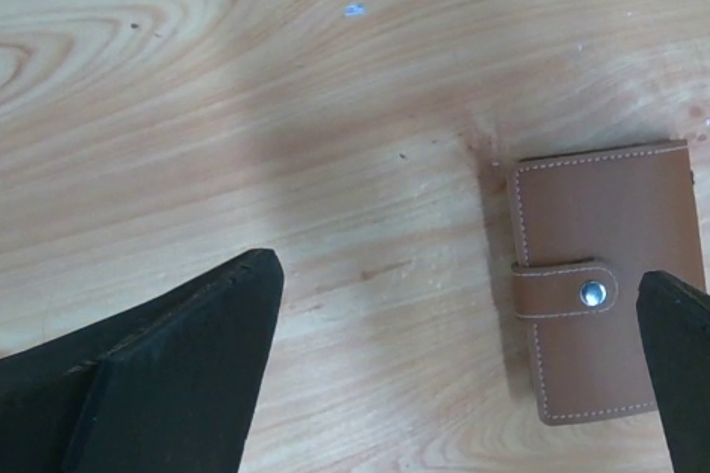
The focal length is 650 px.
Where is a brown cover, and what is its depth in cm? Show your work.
Pixel: (605, 202)
Edge pixels: (592, 152), (625, 415)
Apparent size = √((625 − 592)² + (415 − 152)²) = 265 px
Actual size ≈ 10.3 cm
Depth = focal length × actual size / apparent size = 650 × 10.3 / 265 = 25.3 cm
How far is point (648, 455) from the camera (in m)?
0.278
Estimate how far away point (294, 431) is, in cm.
26.7
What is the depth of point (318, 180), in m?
0.263
